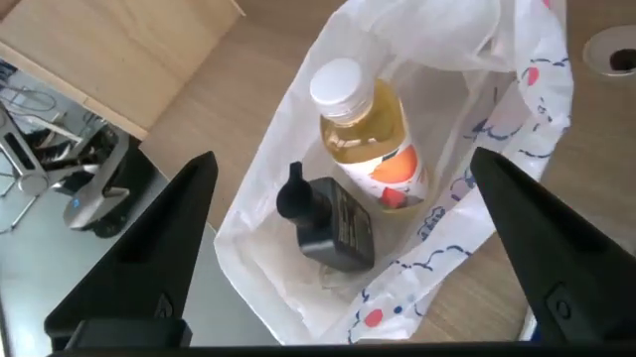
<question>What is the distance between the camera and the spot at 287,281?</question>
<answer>31.0 cm</answer>
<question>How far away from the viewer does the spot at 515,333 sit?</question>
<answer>24.7 cm</answer>
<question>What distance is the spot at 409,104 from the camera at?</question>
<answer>34.6 cm</answer>
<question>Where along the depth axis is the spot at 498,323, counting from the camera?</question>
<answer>25.1 cm</answer>
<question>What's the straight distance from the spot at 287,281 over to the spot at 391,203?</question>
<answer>12.5 cm</answer>
